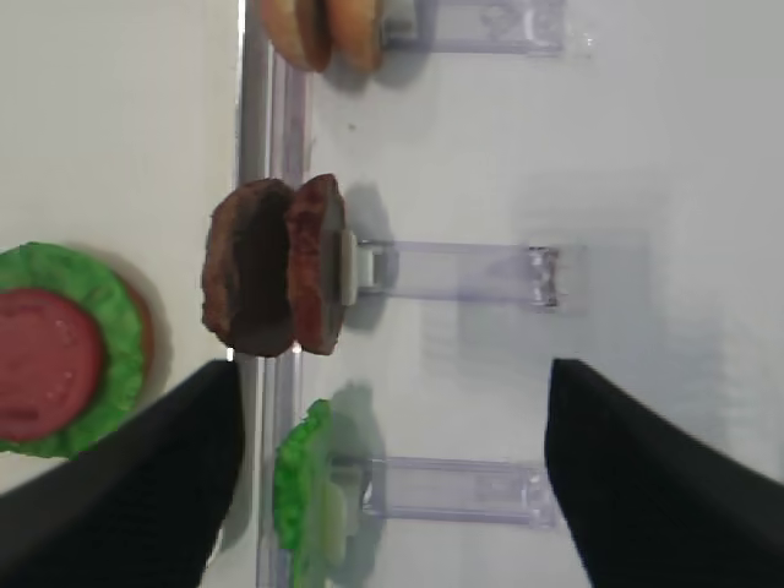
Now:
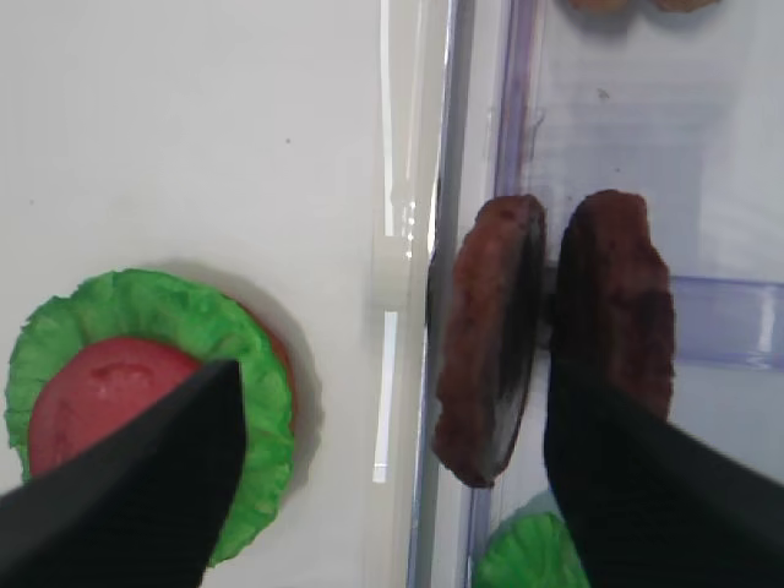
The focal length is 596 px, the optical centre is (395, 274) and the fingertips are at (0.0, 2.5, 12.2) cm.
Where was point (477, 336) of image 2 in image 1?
[216, 243]
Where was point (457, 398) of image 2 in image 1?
[208, 282]
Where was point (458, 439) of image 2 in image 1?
[212, 309]
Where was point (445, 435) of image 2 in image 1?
[206, 309]
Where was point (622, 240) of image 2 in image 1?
[303, 193]
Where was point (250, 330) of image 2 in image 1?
[113, 282]
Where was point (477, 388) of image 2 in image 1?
[218, 275]
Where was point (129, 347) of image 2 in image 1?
[29, 295]
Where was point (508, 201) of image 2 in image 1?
[254, 180]
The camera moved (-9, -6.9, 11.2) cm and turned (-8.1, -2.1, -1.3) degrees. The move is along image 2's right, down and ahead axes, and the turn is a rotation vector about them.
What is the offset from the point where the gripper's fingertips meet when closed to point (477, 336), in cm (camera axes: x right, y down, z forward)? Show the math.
Match in image 1: (216, 243)
Lens distortion: small
Without the rotation = (216, 243) rotated by (8.1, 2.1, 1.3) degrees = (238, 154)
Shift in x = 238 - 477 = -239 px
Pixels from centre = 238 - 395 = -157 px
Depth = (focal length × move right - pixels from centre × move ahead) / shift = (596 × (-9) - (-157) × 11.2) / (-239) = (-5364 - (-1758.4)) / (-239) = -3605.6 / (-239) = 15.1 cm
Right of the camera = (x - centre x) × depth / focal length = (477 - 395) × 15.1 / 596 = 2.1 cm
Down from the camera = (y - centre y) × depth / focal length = (336 - 274) × 15.1 / 596 = 1.6 cm
Offset = (right, down, depth) - fingertips = (2.1, 1.6, 15.1) - (0.0, 2.5, 12.2) = (2.1, -0.9, 2.9) cm
Between the fingers? no
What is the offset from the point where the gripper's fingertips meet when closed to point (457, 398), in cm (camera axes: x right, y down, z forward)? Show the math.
Match in image 1: (208, 282)
Lens distortion: small
Without the rotation = (208, 282) rotated by (8.1, 2.1, 1.3) degrees = (231, 194)
Shift in x = 231 - 457 = -226 px
Pixels from centre = 231 - 395 = -164 px
Depth = (focal length × move right - pixels from centre × move ahead) / shift = (596 × (-9) - (-164) × 11.2) / (-226) = (-5364 - (-1836.8)) / (-226) = -3527.2 / (-226) = 15.6 cm
Right of the camera = (x - centre x) × depth / focal length = (457 - 395) × 15.6 / 596 = 1.6 cm
Down from the camera = (y - centre y) × depth / focal length = (398 - 274) × 15.6 / 596 = 3.2 cm
Offset = (right, down, depth) - fingertips = (1.6, 3.2, 15.6) - (0.0, 2.5, 12.2) = (1.6, 0.7, 3.4) cm
Between the fingers? no
